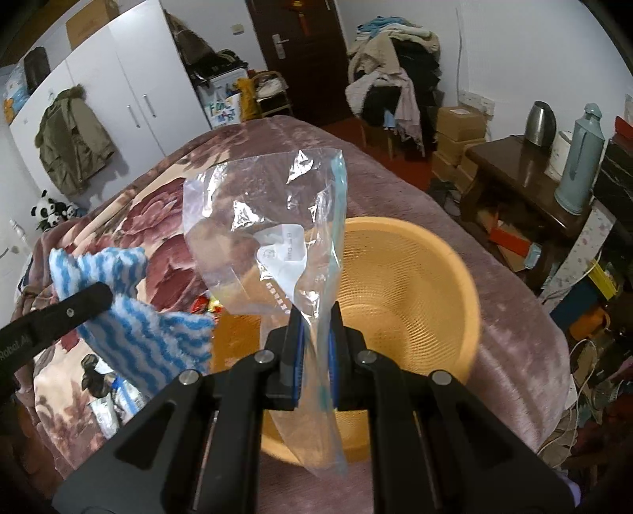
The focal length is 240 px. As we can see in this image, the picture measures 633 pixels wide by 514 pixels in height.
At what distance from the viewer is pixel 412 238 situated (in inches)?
9.92

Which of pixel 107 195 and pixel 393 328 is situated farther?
pixel 107 195

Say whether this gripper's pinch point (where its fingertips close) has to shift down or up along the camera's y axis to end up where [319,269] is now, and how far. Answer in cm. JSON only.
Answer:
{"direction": "up", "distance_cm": 2.8}

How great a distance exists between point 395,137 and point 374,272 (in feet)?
4.503

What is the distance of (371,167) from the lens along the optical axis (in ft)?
1.885

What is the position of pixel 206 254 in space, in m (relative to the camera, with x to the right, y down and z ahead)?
(-0.063, 0.001, 0.135)

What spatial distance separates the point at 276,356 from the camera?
80 millimetres

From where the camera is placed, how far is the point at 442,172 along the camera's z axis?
1.252 meters

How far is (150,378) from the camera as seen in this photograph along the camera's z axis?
14.1 cm

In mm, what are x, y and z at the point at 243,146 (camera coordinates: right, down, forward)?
(-268, -411, 856)

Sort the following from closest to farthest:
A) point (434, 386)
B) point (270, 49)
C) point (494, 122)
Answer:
point (434, 386), point (494, 122), point (270, 49)

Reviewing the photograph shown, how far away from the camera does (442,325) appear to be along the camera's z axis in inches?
8.36

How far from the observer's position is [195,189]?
0.137 m

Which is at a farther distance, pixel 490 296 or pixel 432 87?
pixel 432 87

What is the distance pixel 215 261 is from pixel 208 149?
1.081 metres

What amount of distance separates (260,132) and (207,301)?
0.814m

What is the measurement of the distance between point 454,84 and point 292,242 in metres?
1.596

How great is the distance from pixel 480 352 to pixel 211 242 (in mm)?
307

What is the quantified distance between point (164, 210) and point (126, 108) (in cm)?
117.1

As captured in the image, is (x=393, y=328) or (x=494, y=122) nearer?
(x=393, y=328)

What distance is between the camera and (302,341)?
9.0 cm

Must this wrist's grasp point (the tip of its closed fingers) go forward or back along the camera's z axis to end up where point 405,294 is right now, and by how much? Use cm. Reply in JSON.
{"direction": "forward", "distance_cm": 14.4}

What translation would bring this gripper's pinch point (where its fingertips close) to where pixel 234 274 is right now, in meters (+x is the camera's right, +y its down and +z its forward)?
(-0.046, -0.024, 0.006)

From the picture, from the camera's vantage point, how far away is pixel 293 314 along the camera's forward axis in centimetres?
10.6

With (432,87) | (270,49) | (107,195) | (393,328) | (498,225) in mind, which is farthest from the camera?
(270,49)

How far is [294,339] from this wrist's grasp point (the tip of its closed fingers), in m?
0.041

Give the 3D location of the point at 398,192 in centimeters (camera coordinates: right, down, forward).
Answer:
(18.5, -13.0, 49.4)
